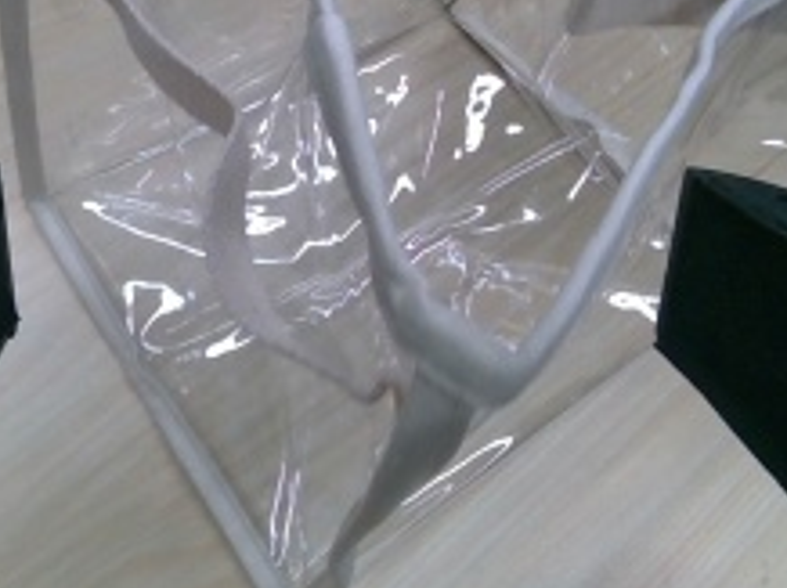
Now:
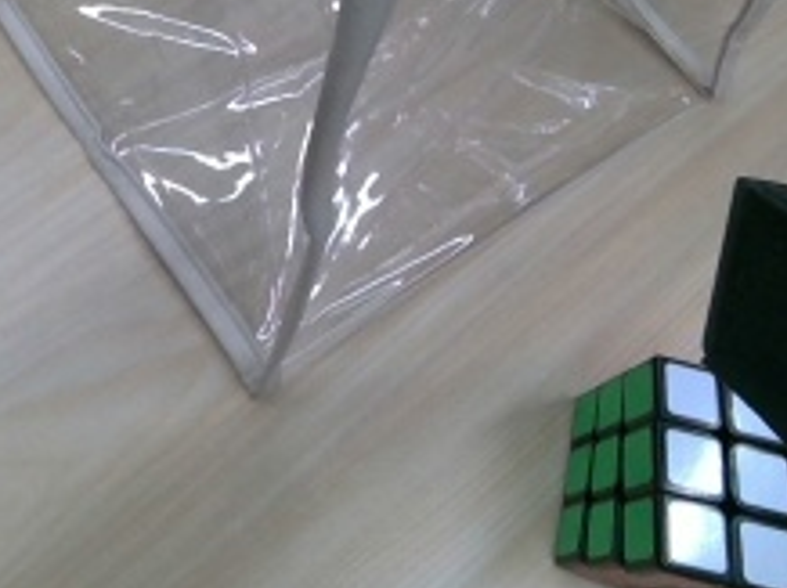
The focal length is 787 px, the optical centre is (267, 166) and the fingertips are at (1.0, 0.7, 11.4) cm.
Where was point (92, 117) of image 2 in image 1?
[129, 336]
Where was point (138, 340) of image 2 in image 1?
[173, 572]
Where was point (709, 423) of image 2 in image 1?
out of view
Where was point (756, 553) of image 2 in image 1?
out of view
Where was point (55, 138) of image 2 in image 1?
[96, 356]
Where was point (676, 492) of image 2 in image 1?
out of view
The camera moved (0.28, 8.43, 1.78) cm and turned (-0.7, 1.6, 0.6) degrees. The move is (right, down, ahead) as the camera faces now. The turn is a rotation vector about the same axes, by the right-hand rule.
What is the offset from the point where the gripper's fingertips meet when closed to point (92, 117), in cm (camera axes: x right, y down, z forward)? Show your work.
Same point in image 1: (129, 336)
Lens distortion: small
Corrected for the turn = (129, 336) rotated by (0.7, -1.6, -0.6) degrees = (108, 328)
Parallax in y = 328 - 117 = 211 px
Pixels from centre = 328 - 166 = 162 px
Depth = (focal length * move down - pixels from centre * move ahead) / parallax = (787 * 8.43 - 162 * 1.78) / 211 = (6634.41 - 288.36) / 211 = 6346.05 / 211 = 30.1 cm
Right of the camera = (x - centre x) * depth / focal length = (92 - 267) * 30.1 / 787 = -6.7 cm
Down from the camera = (y - centre y) * depth / focal length = (117 - 166) * 30.1 / 787 = -1.9 cm
Offset = (right, down, depth) - fingertips = (-6.7, -1.9, 30.1) - (1.0, 0.7, 11.4) = (-7.7, -2.6, 18.7) cm
Would the fingertips close on that exact spot? no
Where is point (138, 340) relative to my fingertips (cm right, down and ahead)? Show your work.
Same point in image 1: (173, 572)
Lens distortion: small
Corrected for the turn = (173, 572) rotated by (0.7, -1.6, -0.6) degrees = (155, 562)
Parallax in y = 562 - 340 = 222 px
Pixels from centre = 562 - 166 = 396 px
Depth = (focal length * move down - pixels from centre * move ahead) / parallax = (787 * 8.43 - 396 * 1.78) / 222 = (6634.41 - 704.88) / 222 = 5929.53 / 222 = 26.7 cm
Right of the camera = (x - centre x) * depth / focal length = (138 - 267) * 26.7 / 787 = -4.4 cm
Down from the camera = (y - centre y) * depth / focal length = (340 - 166) * 26.7 / 787 = 5.9 cm
Offset = (right, down, depth) - fingertips = (-4.4, 5.9, 26.7) - (1.0, 0.7, 11.4) = (-5.4, 5.2, 15.3) cm
Would the fingertips close on that exact spot? no
